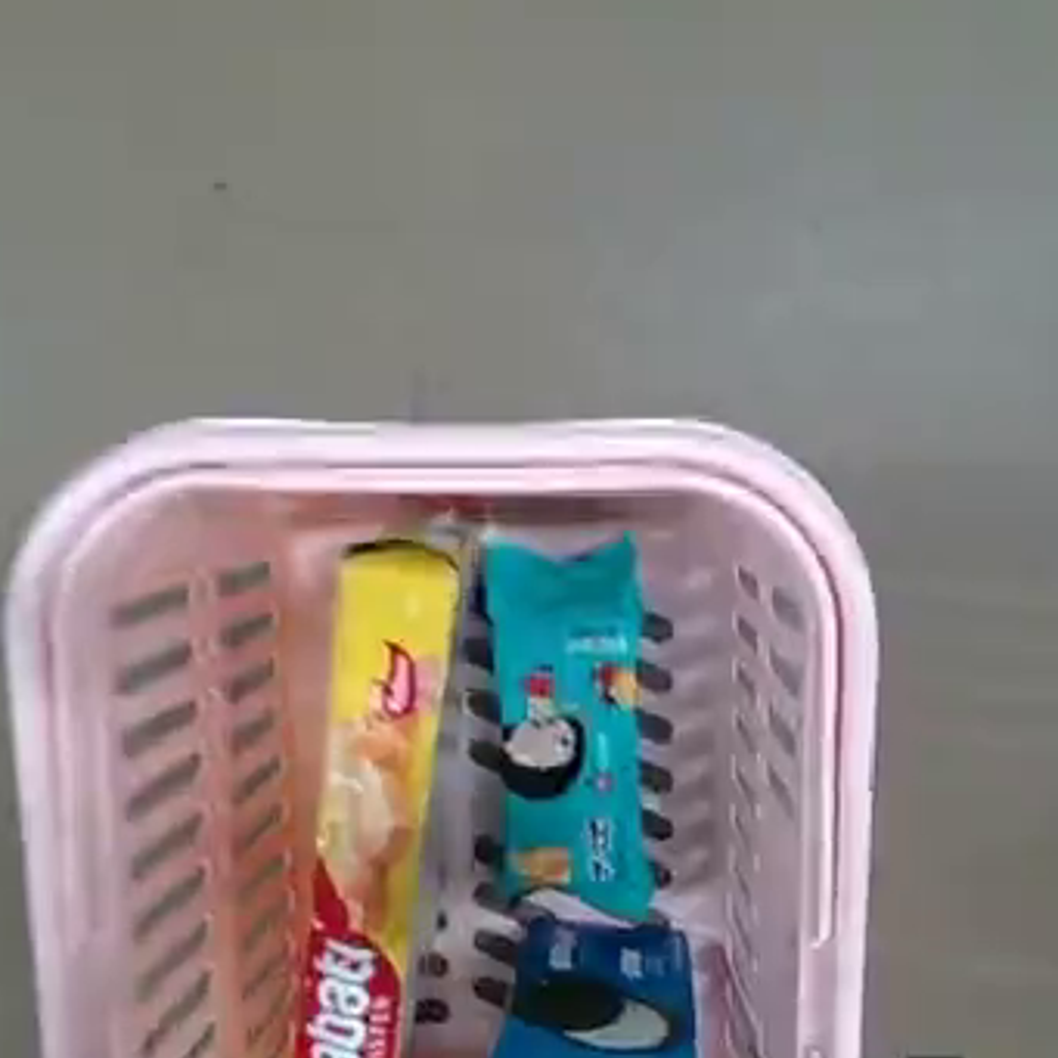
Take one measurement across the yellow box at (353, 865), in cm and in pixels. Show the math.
True size ~ 2.8 cm
Opposite edges: (318, 862), (417, 873)
Apparent size = sqrt((417 - 318)**2 + (873 - 862)**2) = 100 px
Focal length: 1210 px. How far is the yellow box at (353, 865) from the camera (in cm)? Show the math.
Distance = focal length * true size / apparent size = 1210 * 2.8 / 100 = 33.9 cm
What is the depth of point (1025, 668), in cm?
42.6
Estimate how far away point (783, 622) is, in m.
0.314
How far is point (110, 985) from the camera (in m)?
0.303
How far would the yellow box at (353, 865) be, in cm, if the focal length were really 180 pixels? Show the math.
Distance = focal length * true size / apparent size = 180 * 2.8 / 100 = 5.0 cm
